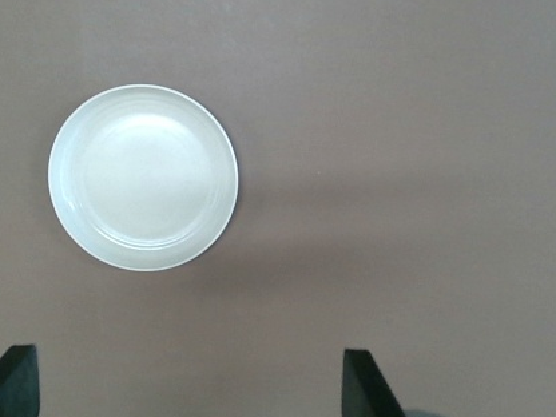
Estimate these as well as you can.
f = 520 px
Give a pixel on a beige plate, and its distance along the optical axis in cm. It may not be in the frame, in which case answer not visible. <145, 177>, 54.6 cm
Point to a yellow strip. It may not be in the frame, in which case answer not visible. not visible
